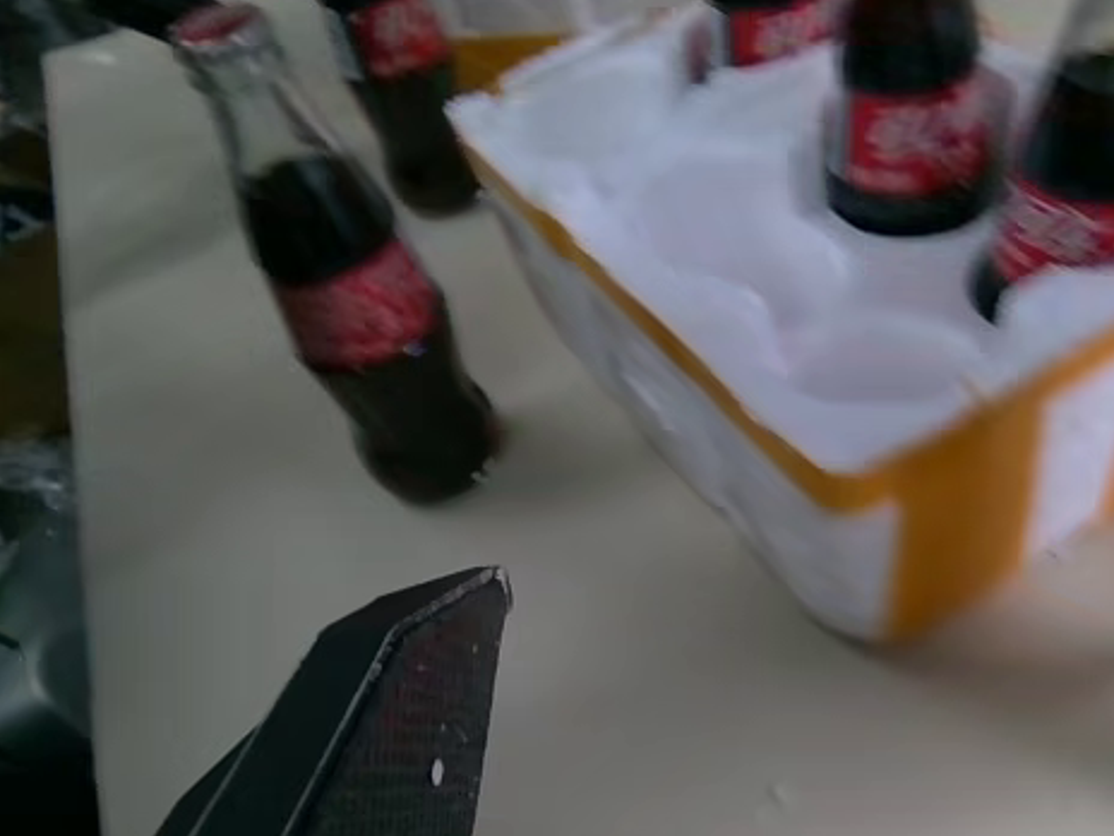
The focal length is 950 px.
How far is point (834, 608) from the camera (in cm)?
29.0
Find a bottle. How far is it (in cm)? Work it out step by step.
Position in the image: (366, 315)
Edge pixels: (270, 285), (393, 213)
Size in the image = √((393 - 270)² + (285 - 213)²) = 143 px
Physical size ≈ 4.5 cm
Depth = focal length × physical size / size in the image = 950 × 4.5 / 143 = 29.9 cm
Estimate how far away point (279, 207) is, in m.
0.289
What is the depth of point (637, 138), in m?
0.346
